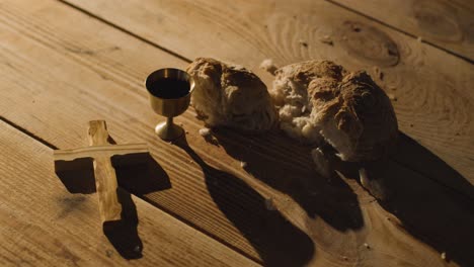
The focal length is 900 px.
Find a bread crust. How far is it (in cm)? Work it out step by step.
Position in the image: (230, 96)
Edges: (186, 69), (274, 123)
Apparent size = √((274 − 186)² + (123 − 69)²) = 103 px
Actual size ≈ 9.8 cm
Distance from the camera = focal length × actual size ÷ apparent size = 900 × 9.8 ÷ 103 = 85.6 cm
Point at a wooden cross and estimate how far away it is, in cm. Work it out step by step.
Position in the image: (100, 166)
Edges: (89, 121), (115, 219)
Apparent size = √((115 − 89)² + (219 − 121)²) = 101 px
Actual size ≈ 9.0 cm
Distance from the camera = focal length × actual size ÷ apparent size = 900 × 9.0 ÷ 101 = 80.2 cm
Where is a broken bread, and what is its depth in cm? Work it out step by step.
Position in the image: (336, 115)
Edges: (281, 68), (385, 157)
Apparent size = √((385 − 281)² + (157 − 68)²) = 137 px
Actual size ≈ 12.8 cm
Distance from the camera = focal length × actual size ÷ apparent size = 900 × 12.8 ÷ 137 = 84.1 cm
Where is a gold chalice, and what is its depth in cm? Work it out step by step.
Position in the image: (169, 98)
Edges: (168, 140), (170, 68)
Apparent size = √((170 − 168)² + (140 − 68)²) = 72 px
Actual size ≈ 6.6 cm
Distance from the camera = focal length × actual size ÷ apparent size = 900 × 6.6 ÷ 72 = 82.5 cm
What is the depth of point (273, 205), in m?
0.805
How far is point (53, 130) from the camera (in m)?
0.833
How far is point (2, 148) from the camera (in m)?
0.813
